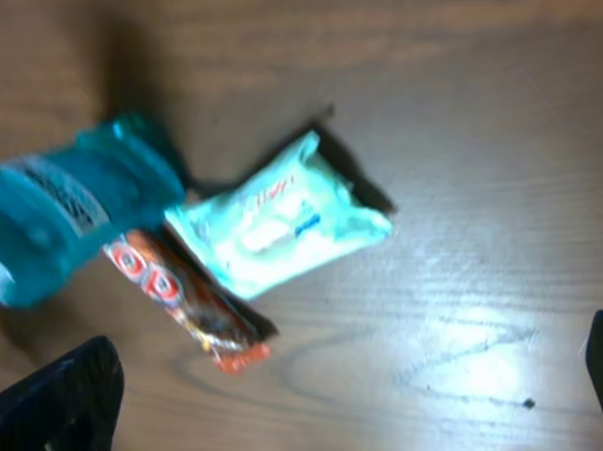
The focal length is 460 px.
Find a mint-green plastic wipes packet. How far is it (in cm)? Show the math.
Location: (274, 228)
Edges: (254, 176), (306, 271)
Apparent size = √((306 − 254)² + (271 − 176)²) = 108 px
Physical size ≈ 6.8 cm
Distance = focal length × physical size / apparent size = 460 × 6.8 / 108 = 29.0 cm
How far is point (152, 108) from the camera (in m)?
0.305
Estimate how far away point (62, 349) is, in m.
0.418
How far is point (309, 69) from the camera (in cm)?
26.9
